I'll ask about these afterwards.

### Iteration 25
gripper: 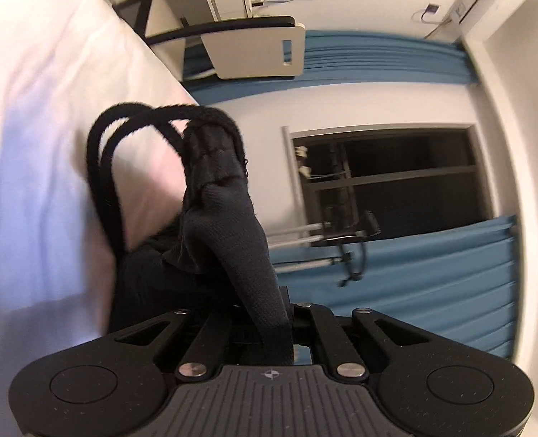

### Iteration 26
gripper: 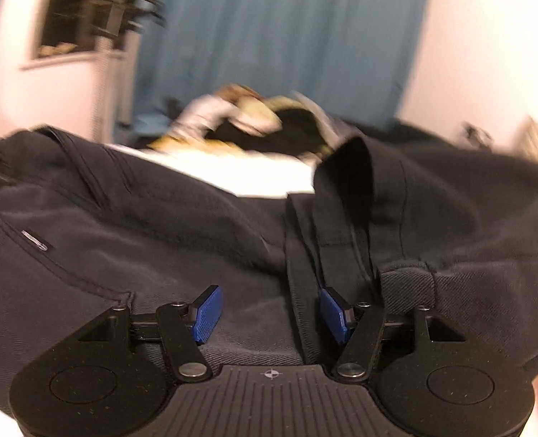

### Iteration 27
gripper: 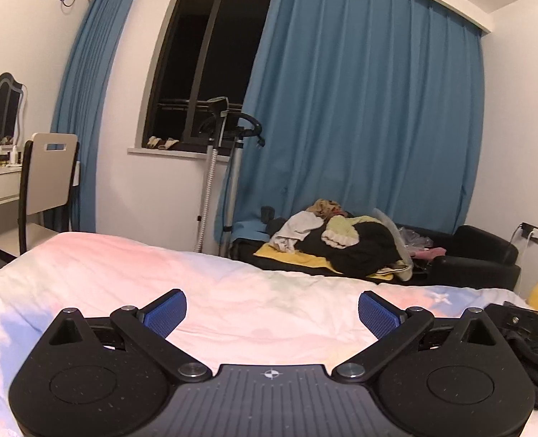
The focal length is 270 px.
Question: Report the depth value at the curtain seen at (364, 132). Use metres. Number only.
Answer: 1.58

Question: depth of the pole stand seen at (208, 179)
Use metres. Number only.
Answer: 1.32

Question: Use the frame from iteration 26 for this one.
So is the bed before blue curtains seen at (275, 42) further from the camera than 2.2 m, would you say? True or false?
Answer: False.

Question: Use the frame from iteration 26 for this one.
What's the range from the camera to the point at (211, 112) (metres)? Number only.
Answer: 1.05

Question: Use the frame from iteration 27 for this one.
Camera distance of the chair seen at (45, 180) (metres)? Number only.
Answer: 0.84

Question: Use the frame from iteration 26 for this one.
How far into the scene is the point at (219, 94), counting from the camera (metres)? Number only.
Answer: 1.22

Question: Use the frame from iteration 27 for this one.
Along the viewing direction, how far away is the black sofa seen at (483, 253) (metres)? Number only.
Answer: 1.32

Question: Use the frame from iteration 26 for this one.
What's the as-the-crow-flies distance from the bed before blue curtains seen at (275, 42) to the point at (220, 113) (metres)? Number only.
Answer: 0.60

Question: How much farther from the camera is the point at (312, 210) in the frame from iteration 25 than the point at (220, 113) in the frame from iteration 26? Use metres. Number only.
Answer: 0.56

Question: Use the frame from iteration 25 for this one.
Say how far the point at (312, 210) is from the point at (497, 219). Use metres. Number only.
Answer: 1.32

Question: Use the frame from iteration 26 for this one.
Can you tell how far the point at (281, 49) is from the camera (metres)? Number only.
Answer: 1.28

